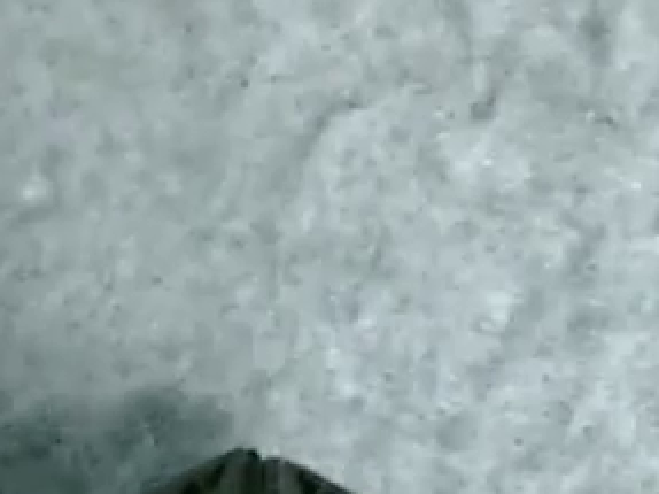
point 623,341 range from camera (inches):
5.7
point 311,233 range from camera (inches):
5.8
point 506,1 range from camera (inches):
6.1
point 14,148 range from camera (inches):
5.9
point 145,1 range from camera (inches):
6.1
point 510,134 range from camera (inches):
5.9
